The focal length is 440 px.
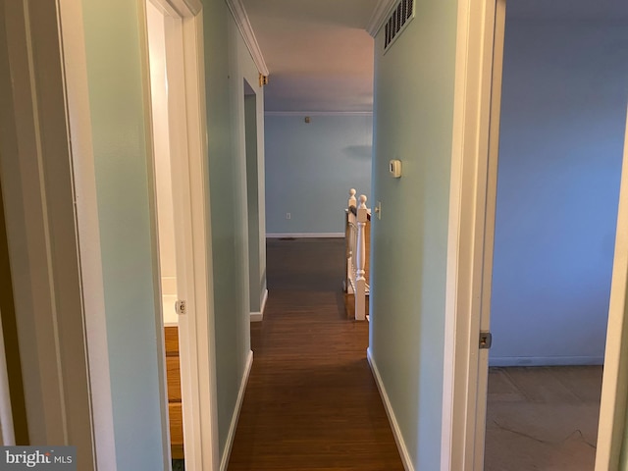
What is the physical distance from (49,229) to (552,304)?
328cm

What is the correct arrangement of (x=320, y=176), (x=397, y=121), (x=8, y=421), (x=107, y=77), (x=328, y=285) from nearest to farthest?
(x=8, y=421) < (x=107, y=77) < (x=397, y=121) < (x=328, y=285) < (x=320, y=176)

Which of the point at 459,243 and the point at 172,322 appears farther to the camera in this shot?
the point at 172,322

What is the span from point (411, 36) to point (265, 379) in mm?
2321

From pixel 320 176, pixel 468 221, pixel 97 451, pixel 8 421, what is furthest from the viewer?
pixel 320 176

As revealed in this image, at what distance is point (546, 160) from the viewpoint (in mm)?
2908

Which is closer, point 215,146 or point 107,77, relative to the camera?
point 107,77

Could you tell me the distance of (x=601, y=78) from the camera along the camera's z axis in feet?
9.46

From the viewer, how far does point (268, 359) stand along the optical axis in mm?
3389

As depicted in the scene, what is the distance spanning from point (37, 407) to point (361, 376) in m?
2.84

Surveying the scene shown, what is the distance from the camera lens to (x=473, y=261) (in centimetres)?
135

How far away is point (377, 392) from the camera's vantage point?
2.89 meters

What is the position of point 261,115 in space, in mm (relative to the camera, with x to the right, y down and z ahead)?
(-491, -1123, 4137)

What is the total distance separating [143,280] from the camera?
3.54 ft

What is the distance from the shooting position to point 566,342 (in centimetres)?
312

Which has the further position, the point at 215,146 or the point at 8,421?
the point at 215,146

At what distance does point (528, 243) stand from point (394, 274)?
1184mm

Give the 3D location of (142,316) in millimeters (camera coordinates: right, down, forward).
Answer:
(-414, 196, 1069)

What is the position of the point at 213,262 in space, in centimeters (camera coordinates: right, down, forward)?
(-43, 11, 189)

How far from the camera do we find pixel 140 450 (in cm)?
106

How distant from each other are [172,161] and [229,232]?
0.71m

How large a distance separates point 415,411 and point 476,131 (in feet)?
4.25

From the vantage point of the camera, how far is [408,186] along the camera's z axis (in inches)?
81.2
